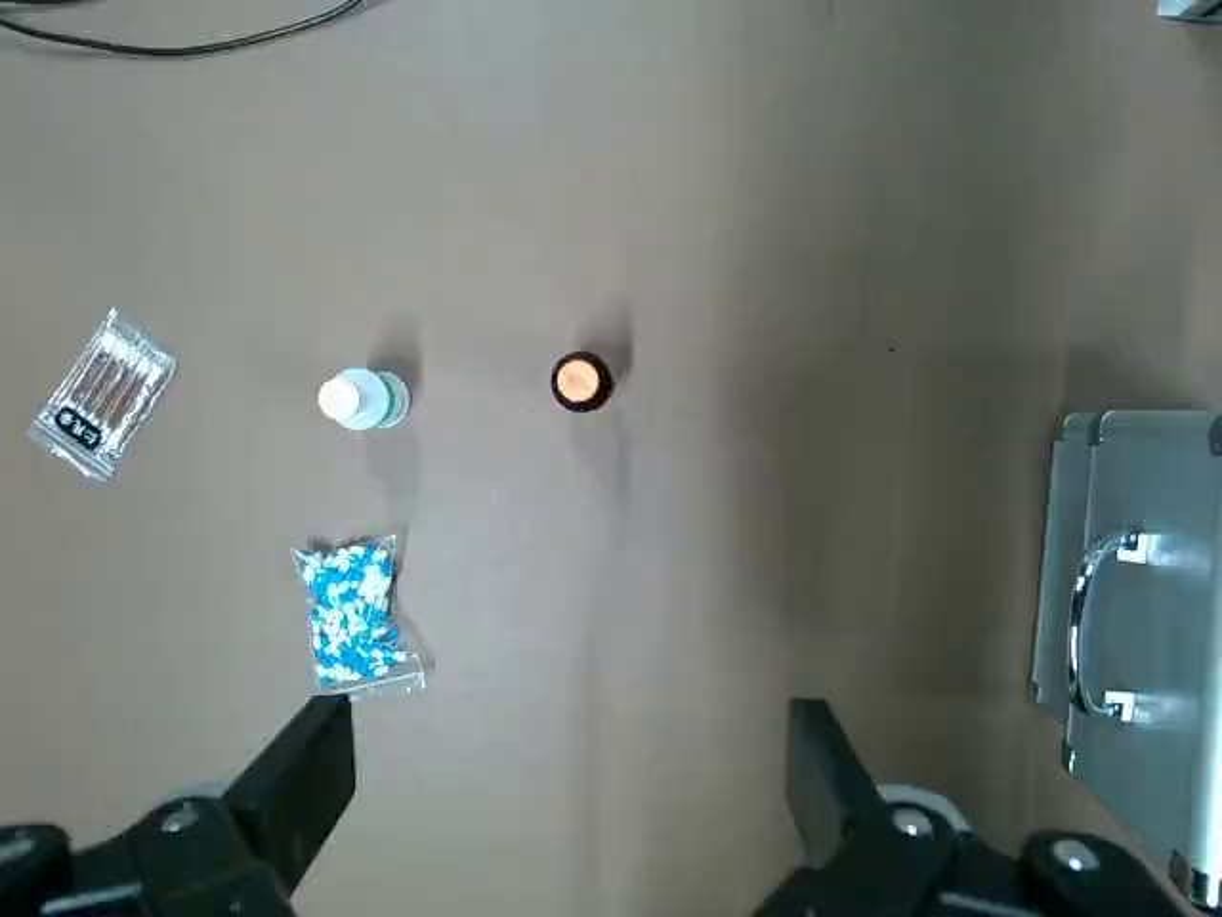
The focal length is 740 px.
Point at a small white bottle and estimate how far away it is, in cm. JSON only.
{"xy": [363, 400], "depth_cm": 53.5}
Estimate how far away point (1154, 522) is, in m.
0.423
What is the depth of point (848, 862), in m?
0.087
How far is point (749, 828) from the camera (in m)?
0.640
